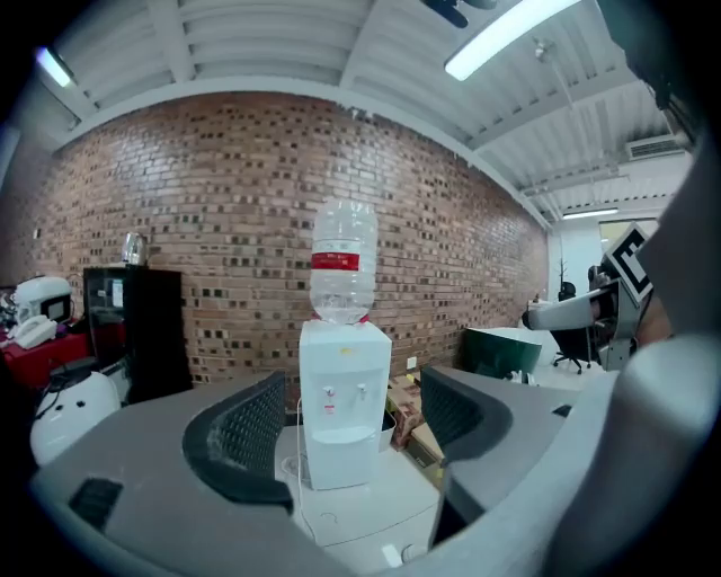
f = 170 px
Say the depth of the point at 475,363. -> about 1.25 meters
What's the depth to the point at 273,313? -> about 0.91 meters
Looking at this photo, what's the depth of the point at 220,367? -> about 0.80 meters
